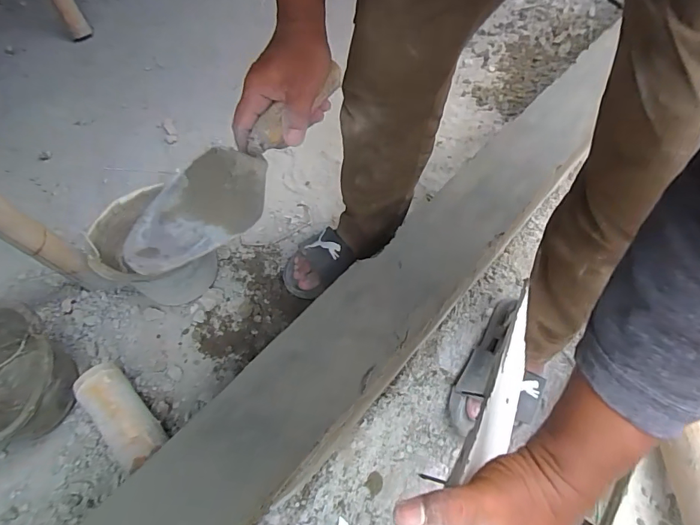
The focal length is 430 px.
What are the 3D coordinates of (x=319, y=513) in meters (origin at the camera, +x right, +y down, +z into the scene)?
(-0.047, 0.380, 0.654)

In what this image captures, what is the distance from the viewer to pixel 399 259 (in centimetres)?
66.3

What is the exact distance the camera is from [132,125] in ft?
4.135

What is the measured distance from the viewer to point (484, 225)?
70.7cm

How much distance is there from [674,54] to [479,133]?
0.853 metres

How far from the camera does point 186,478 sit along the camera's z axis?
47.8 cm

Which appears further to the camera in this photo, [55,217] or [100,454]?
[55,217]

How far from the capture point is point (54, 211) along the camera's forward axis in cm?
104.9

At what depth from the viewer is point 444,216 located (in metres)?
0.718

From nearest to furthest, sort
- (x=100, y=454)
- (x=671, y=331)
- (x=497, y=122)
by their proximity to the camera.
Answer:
(x=671, y=331) < (x=100, y=454) < (x=497, y=122)

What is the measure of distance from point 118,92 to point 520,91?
1290 mm

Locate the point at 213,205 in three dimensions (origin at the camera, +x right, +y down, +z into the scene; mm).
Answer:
(-122, -50, 381)

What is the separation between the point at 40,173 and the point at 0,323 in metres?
0.558

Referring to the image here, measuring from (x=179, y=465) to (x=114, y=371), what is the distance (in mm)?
263

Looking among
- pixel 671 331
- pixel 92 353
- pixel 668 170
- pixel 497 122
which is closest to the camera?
pixel 671 331

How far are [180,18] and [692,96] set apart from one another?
6.631ft

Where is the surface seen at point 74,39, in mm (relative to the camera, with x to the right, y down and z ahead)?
(-1005, -814, 1531)

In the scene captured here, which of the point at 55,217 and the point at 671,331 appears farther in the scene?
the point at 55,217

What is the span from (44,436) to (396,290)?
2.102ft

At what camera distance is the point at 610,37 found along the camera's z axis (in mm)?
985

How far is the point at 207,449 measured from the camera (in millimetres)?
495

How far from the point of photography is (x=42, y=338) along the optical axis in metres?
0.643

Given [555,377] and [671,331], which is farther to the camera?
[555,377]
